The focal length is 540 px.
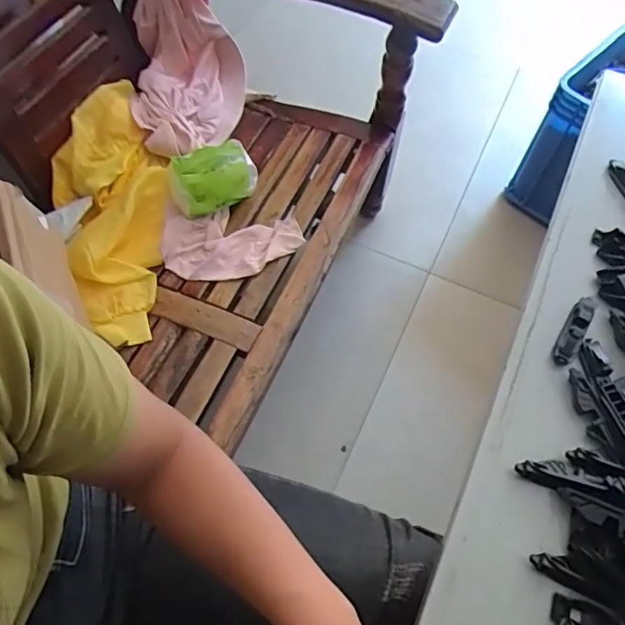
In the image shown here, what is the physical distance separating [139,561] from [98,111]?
0.767 m

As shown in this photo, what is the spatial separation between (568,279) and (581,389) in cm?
12.8

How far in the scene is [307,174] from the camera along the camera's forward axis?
3.196 feet

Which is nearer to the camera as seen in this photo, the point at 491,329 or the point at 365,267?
the point at 491,329

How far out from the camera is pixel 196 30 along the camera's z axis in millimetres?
1235

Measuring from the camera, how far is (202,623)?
0.514 metres

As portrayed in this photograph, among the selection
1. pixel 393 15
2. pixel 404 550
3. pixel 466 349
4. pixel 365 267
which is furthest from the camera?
pixel 365 267

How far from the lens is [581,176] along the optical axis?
2.028 ft

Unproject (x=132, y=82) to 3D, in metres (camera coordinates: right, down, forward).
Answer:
(-0.351, -0.447, 1.043)

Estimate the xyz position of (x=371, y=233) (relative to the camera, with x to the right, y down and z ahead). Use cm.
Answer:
(14.5, -19.6, 133.1)

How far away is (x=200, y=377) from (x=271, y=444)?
1.147 ft

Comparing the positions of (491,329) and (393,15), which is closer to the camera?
(393,15)

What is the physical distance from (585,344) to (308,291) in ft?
1.468

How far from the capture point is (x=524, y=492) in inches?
17.15

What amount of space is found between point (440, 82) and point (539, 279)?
1179 millimetres

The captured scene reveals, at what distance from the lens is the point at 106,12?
3.432 ft

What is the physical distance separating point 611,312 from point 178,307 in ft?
1.929

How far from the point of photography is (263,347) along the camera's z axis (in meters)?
0.787

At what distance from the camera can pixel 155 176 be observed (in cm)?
91.4

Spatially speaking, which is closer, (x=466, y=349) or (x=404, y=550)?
(x=404, y=550)

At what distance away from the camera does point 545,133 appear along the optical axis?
118.2 centimetres

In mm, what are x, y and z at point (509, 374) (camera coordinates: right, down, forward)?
(179, 56, 488)

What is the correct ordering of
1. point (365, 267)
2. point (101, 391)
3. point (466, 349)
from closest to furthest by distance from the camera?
point (101, 391)
point (466, 349)
point (365, 267)
